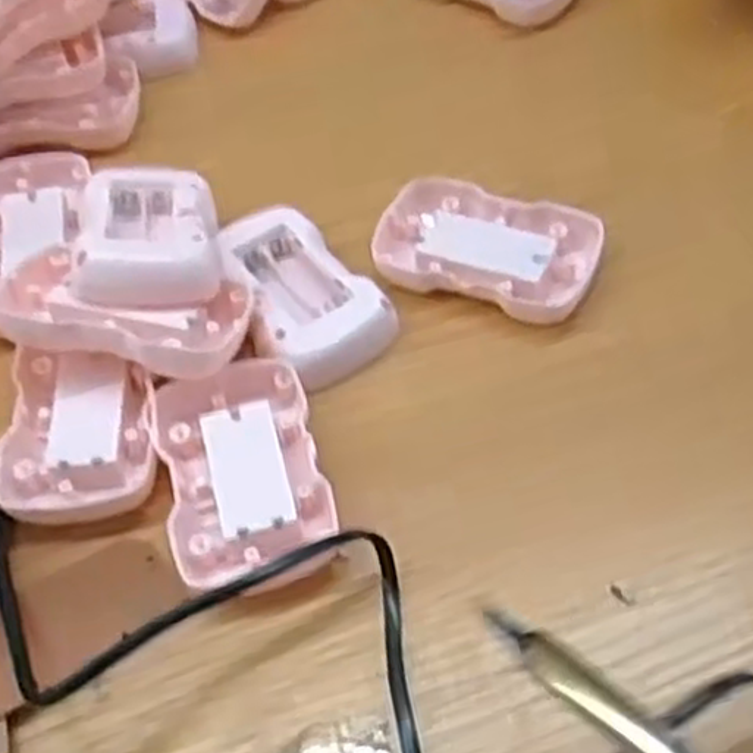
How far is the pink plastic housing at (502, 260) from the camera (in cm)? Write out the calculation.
Edge pixels: (379, 217), (595, 278)
Physical size ~ 9.1 cm
Size in the image = sqrt((595 - 379)**2 + (278 - 217)**2) = 224 px
Focal length ~ 1050 px
Depth = focal length * physical size / size in the image = 1050 * 9.1 / 224 = 42.7 cm
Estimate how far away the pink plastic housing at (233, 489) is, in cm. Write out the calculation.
Edge pixels: (171, 382), (228, 582)
Physical size ~ 7.3 cm
Size in the image = sqrt((228 - 171)**2 + (582 - 382)**2) = 208 px
Depth = focal length * physical size / size in the image = 1050 * 7.3 / 208 = 36.9 cm
